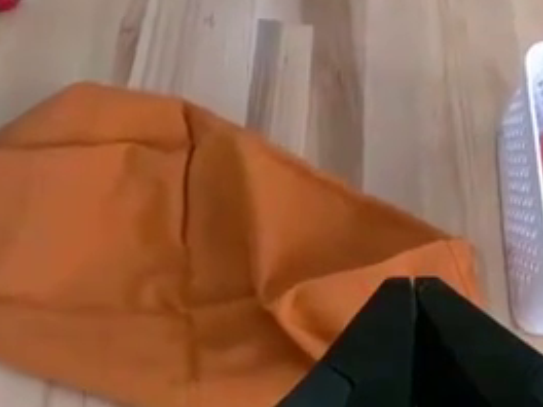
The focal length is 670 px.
Which of these is closer to the viewer: the spot at pixel (52, 79) or the spot at pixel (317, 266)?
Answer: The spot at pixel (317, 266).
Compared to the spot at pixel (134, 309), how much farther from the lens is the spot at pixel (56, 52)? (in inches) A rough figure will do.
Answer: Approximately 4 inches.
I want the depth gap: how far behind the spot at pixel (81, 266) is the spot at pixel (385, 114)? (in inches) A rough figure will do.
Answer: Approximately 4 inches.
What is the depth value of the spot at pixel (147, 42)? (in inches) A rough figure will do.
Answer: Approximately 20 inches.
What is the direct line distance between the spot at pixel (147, 42) and the spot at pixel (81, 266)? (in inches) A rough figure will do.
Answer: Approximately 8 inches.
